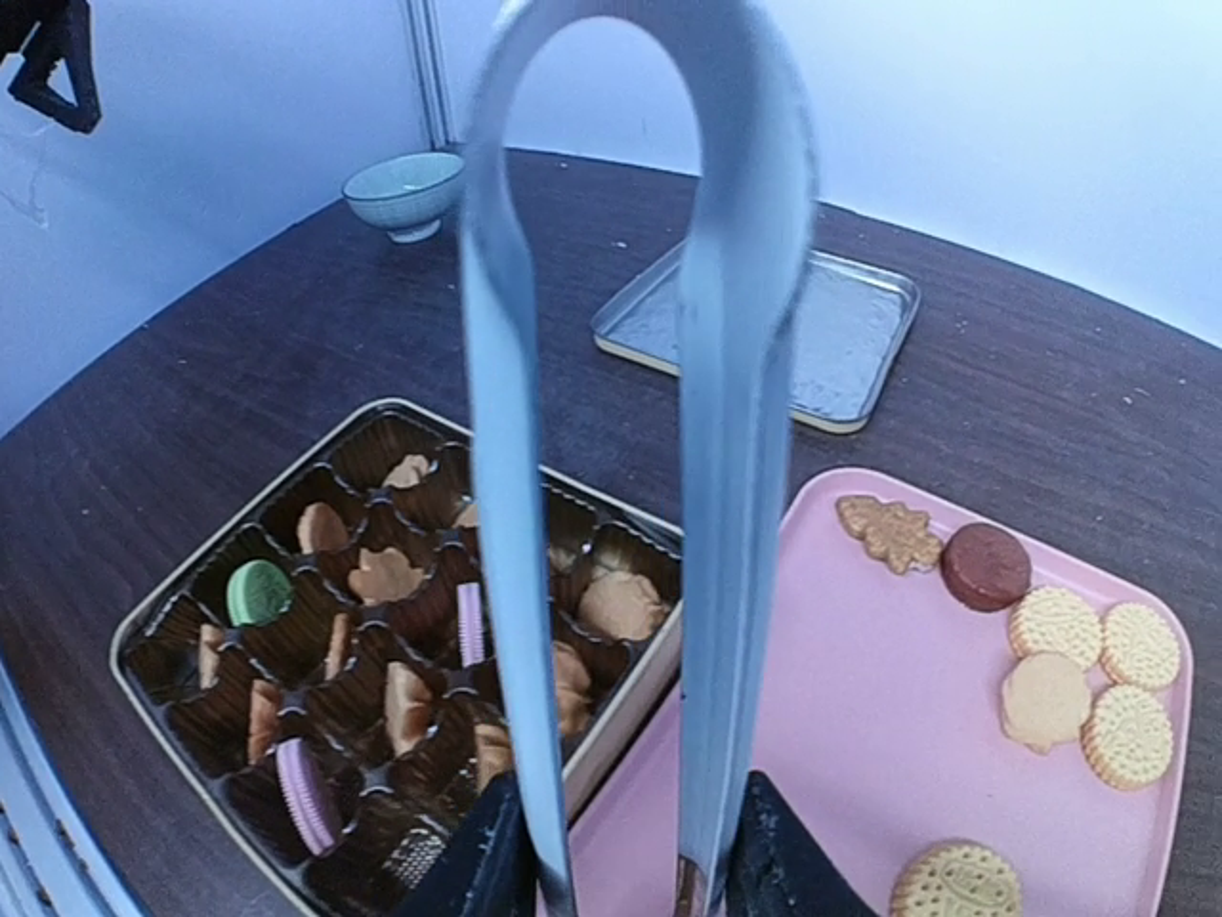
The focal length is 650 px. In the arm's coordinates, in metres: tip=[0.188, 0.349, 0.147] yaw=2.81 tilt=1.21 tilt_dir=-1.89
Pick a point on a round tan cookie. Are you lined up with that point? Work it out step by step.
Round tan cookie: at (1054, 619)
Where the gripper would land if it went straight down: (650, 898)
Offset right in the picture ≈ 0.185 m
Offset up in the picture ≈ 0.091 m
Picture right, in the arm's axes = (cos(yaw), sin(yaw)) = (cos(2.81), sin(2.81)) = (-0.946, 0.326)
Picture up, in the arm's axes = (-sin(yaw), cos(yaw)) = (-0.326, -0.946)
Move = offset right * picture right + offset up * picture up = 0.185 * (-0.946, 0.326) + 0.091 * (-0.326, -0.946) = (-0.205, -0.026) m
Target = tip + move = (0.188, 0.349) + (-0.205, -0.026) = (-0.017, 0.323) m
Distance to move = sqrt((-0.205)^2 + (-0.026)^2) = 0.207 m
Lined up (within 0.02 m)? 0.207 >= 0.02, so no
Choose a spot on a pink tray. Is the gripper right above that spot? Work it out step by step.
Pink tray: at (881, 740)
Where the gripper would land if it went straight down: (650, 898)
Offset right in the picture ≈ 0.092 m
Offset up in the picture ≈ 0.054 m
Picture right, in the arm's axes = (cos(yaw), sin(yaw)) = (cos(2.81), sin(2.81)) = (-0.946, 0.326)
Picture up, in the arm's axes = (-sin(yaw), cos(yaw)) = (-0.326, -0.946)
Move = offset right * picture right + offset up * picture up = 0.092 * (-0.946, 0.326) + 0.054 * (-0.326, -0.946) = (-0.105, -0.021) m
Target = tip + move = (0.188, 0.349) + (-0.105, -0.021) = (0.083, 0.328) m
Distance to move = sqrt((-0.105)^2 + (-0.021)^2) = 0.107 m
Lined up (within 0.02 m)? 0.107 >= 0.02, so no
